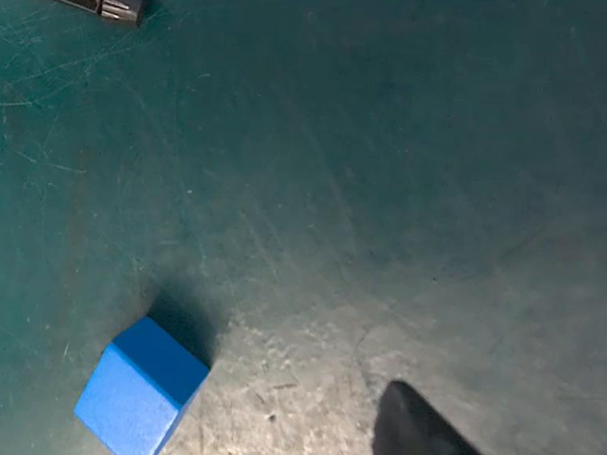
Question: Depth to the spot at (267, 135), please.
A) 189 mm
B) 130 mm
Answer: A)

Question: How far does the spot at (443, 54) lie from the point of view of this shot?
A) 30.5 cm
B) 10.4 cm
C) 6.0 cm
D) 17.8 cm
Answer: D)

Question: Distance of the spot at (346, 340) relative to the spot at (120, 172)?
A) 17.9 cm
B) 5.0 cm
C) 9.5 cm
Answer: C)

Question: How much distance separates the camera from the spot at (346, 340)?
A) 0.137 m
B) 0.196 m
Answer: B)

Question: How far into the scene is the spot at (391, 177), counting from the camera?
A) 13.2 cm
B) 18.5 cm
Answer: B)

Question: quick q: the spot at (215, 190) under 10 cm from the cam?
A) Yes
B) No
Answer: B)

